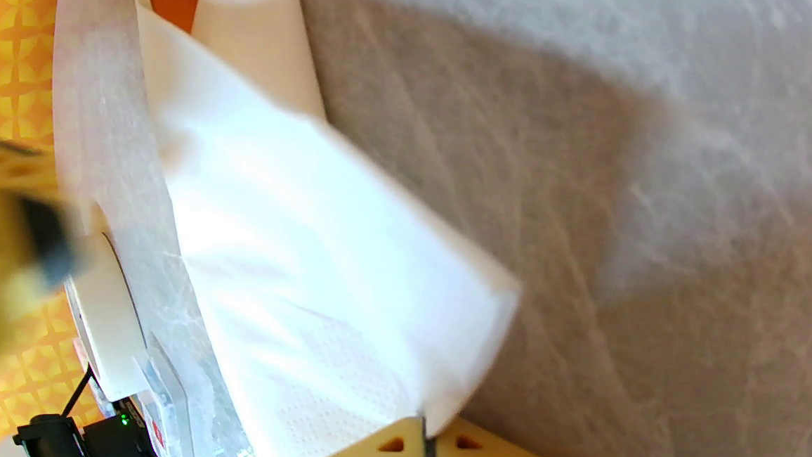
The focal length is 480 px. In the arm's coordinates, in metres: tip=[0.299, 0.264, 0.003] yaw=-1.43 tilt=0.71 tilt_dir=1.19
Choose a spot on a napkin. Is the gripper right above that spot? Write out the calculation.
Napkin: at (353, 314)
Where the gripper would land: (437, 419)
Offset right in the picture: about -0.014 m
Offset up in the picture: about 0.024 m
Picture right, in the arm's axes = (cos(yaw), sin(yaw)) = (cos(-1.43), sin(-1.43)) = (0.140, -0.990)
Picture up, in the arm's axes = (-sin(yaw), cos(yaw)) = (0.990, 0.140)
Move = offset right * picture right + offset up * picture up = -0.014 * (0.140, -0.990) + 0.024 * (0.990, 0.140) = (0.022, 0.017) m
Goal = tip + move = (0.299, 0.264) + (0.022, 0.017) = (0.321, 0.281) m
Distance to move = sqrt(0.022^2 + 0.017^2) = 0.028 m
Lined up (within 0.02 m)? 0.028 >= 0.02, so no
